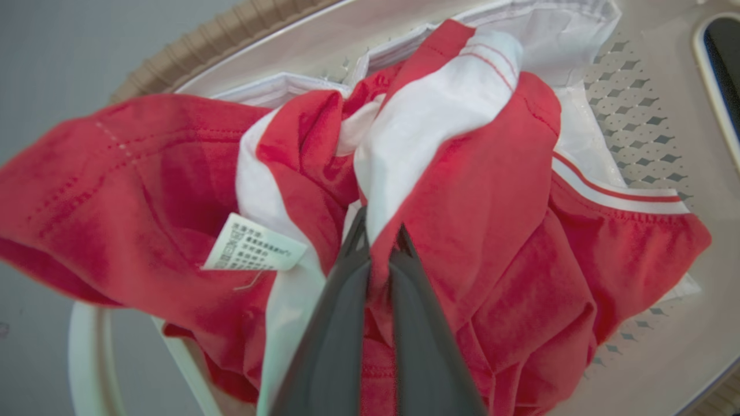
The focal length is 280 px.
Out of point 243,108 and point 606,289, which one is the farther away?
point 606,289
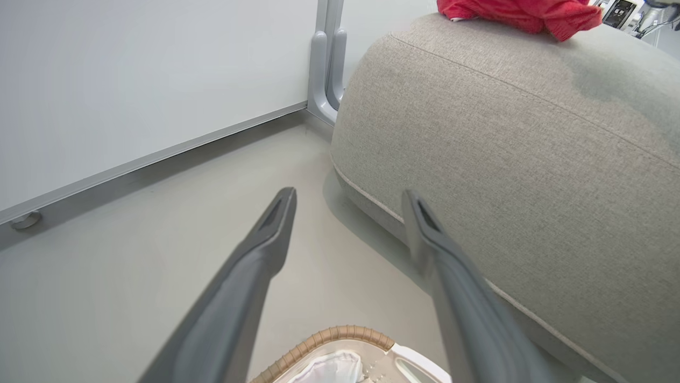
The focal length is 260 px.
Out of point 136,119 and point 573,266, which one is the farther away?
point 136,119
